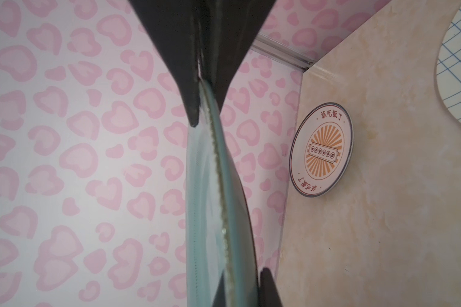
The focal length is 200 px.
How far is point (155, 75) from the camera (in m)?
0.511
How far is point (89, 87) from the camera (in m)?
0.465
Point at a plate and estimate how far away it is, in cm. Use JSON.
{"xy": [322, 144], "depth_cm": 46.4}
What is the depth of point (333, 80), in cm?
48.1
